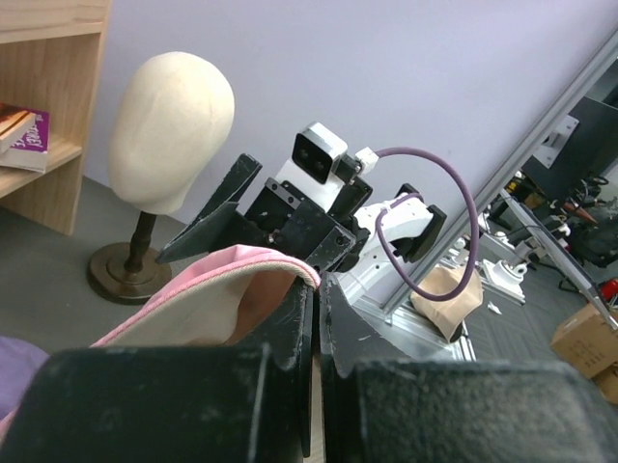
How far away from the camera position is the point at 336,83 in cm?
78.4

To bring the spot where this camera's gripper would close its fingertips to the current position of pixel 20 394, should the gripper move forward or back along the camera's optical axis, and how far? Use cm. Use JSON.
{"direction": "forward", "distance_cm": 18.1}

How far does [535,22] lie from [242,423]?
0.878m

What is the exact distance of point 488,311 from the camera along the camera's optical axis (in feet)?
7.952

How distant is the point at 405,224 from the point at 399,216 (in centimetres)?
1.9

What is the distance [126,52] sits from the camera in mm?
803

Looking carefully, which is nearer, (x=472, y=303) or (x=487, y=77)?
(x=487, y=77)

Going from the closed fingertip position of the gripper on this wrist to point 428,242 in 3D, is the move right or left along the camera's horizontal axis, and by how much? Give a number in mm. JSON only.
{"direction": "right", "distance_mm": 199}

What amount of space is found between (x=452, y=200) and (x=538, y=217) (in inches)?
9.99

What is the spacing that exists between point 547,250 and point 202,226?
34.02 inches

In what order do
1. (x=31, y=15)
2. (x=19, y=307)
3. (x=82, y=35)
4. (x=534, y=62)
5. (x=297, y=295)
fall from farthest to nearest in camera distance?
(x=534, y=62) → (x=19, y=307) → (x=82, y=35) → (x=31, y=15) → (x=297, y=295)

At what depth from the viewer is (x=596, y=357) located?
2.262m

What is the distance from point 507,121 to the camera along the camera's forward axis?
781mm

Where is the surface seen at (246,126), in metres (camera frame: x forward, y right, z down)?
(0.852, -0.152, -0.238)

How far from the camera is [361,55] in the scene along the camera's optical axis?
0.752 metres

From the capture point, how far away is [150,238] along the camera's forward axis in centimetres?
71.1

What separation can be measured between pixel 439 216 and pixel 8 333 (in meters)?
0.706

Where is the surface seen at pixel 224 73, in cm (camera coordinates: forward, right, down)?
(80.2, -19.1, -33.9)

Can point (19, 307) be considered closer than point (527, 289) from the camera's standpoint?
Yes

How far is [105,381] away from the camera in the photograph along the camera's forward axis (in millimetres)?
32

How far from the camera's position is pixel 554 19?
68.5 centimetres

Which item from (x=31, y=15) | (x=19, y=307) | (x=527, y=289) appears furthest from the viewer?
(x=527, y=289)

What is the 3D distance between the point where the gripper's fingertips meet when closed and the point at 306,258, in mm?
185

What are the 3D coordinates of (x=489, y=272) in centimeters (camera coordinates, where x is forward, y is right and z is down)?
(130.3, 60.8, 14.0)

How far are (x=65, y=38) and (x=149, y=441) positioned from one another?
0.712 m

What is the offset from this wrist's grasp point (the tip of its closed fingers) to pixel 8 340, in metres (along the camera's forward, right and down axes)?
(0.222, -0.305, 0.089)

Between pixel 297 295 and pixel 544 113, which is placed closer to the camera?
pixel 297 295
